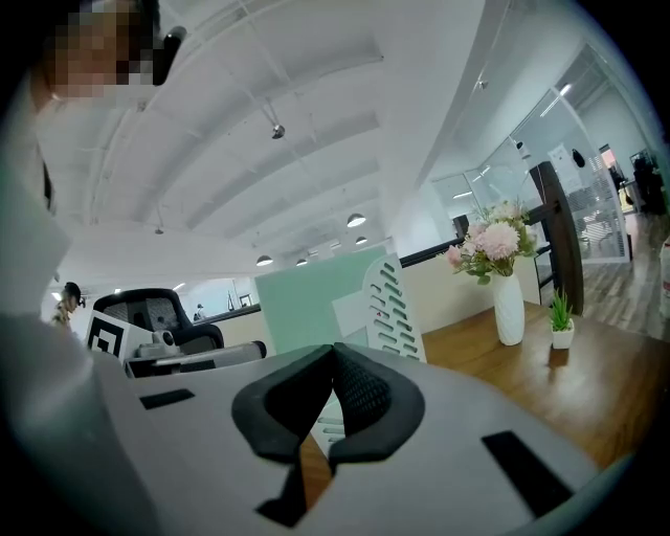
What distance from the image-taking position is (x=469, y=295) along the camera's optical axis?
0.461 meters

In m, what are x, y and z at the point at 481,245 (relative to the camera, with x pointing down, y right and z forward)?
(-0.041, 0.301, 0.255)

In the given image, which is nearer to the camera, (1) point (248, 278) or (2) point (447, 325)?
(2) point (447, 325)

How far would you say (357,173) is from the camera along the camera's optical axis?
3.765 meters

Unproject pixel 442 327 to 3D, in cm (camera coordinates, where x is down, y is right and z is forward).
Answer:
(22.2, 38.8, 48.5)

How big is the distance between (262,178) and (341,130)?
75.39 inches

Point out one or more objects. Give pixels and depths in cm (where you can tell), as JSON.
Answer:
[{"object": "holder", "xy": [396, 309], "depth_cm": 26.8}, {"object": "folder", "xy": [313, 297]}]

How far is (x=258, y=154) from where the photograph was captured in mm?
2404

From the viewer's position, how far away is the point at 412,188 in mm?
2569

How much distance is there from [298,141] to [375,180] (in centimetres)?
251.2

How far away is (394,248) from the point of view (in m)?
6.106

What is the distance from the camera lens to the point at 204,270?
421.5 centimetres

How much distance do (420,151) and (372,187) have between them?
2.893 metres

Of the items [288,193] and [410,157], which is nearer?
[410,157]

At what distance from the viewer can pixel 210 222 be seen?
11.999ft

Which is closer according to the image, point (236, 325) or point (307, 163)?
point (236, 325)

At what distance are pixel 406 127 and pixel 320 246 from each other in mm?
5007

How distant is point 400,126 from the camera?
183.2 cm
